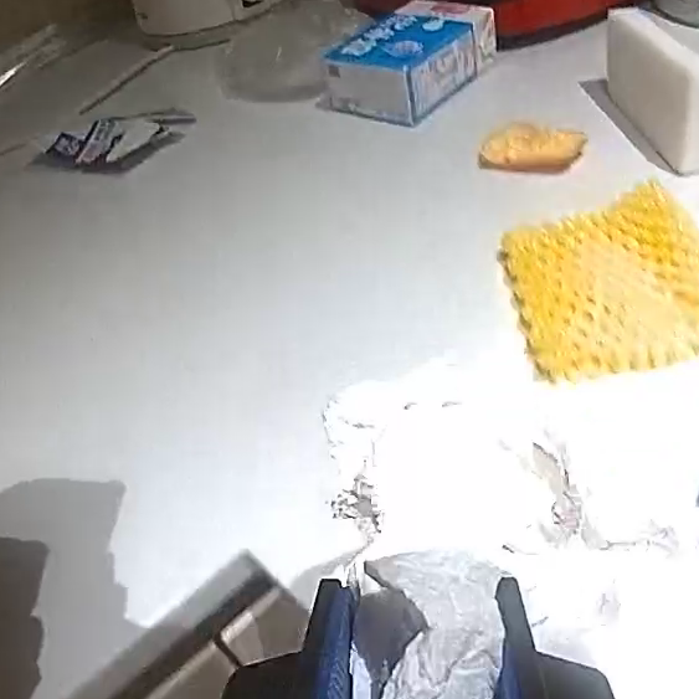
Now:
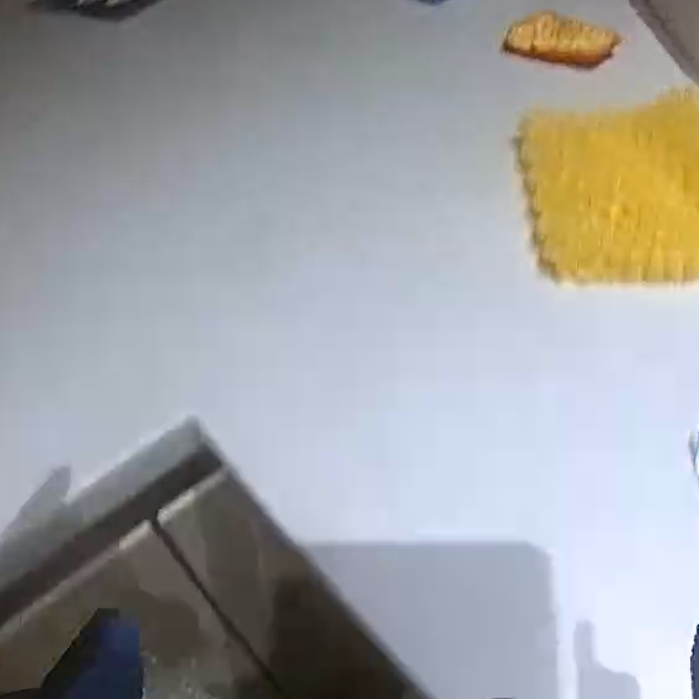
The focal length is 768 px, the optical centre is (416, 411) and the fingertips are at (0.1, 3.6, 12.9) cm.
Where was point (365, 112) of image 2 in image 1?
[360, 245]
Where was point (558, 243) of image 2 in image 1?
[549, 350]
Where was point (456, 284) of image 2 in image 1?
[460, 403]
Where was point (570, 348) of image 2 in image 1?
[571, 446]
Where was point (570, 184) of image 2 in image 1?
[555, 290]
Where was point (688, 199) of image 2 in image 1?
[663, 287]
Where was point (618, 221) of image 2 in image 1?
[601, 319]
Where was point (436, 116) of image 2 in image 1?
[425, 241]
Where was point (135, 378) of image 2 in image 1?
[185, 519]
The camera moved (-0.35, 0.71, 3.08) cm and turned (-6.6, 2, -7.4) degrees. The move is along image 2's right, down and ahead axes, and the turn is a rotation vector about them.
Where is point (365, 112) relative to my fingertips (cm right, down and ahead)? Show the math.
Match in image 1: (360, 245)
Lens distortion: too large to triangulate
Depth by eye ≈ 32.3 cm
Right of the camera ≈ -2.3 cm
Down from the camera ≈ -13.3 cm
From the fingertips = (right, down, depth) - fingertips = (-2.3, -13.3, 32.3) - (0.1, 3.6, 12.9) = (-2.4, -16.9, 19.4) cm
Between the fingers? no
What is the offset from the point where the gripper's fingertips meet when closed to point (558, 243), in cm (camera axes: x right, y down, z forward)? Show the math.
Match in image 1: (549, 350)
Lens distortion: too large to triangulate
Depth by eye ≈ 26.8 cm
Right of the camera ≈ 5.1 cm
Down from the camera ≈ -6.0 cm
From the fingertips = (right, down, depth) - fingertips = (5.1, -6.0, 26.8) - (0.1, 3.6, 12.9) = (5.0, -9.6, 13.9) cm
Between the fingers? no
